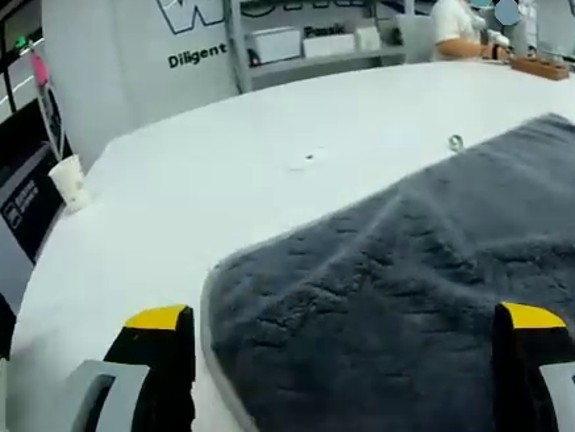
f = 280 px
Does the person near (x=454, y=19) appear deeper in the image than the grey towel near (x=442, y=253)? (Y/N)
Y
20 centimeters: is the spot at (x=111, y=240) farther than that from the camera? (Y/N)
Y
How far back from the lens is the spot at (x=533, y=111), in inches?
The spot at (x=533, y=111) sits about 15.8 inches away.
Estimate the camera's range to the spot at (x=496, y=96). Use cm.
I'd say 49.7 centimeters.
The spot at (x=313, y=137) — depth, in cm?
Around 43.9 centimeters.
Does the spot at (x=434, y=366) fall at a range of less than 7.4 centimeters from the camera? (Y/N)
N
